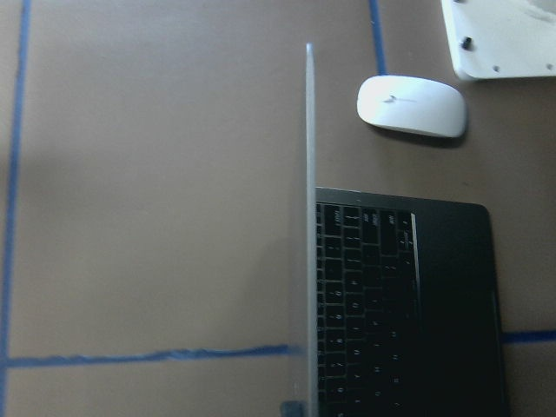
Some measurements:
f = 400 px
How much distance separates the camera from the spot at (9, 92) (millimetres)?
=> 432 millimetres.
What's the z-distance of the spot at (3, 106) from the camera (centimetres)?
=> 43 centimetres.
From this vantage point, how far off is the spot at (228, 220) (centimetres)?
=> 41 centimetres.
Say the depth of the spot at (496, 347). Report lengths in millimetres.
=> 373 millimetres.
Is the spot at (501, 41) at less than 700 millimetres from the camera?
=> Yes.
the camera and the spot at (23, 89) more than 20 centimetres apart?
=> Yes.
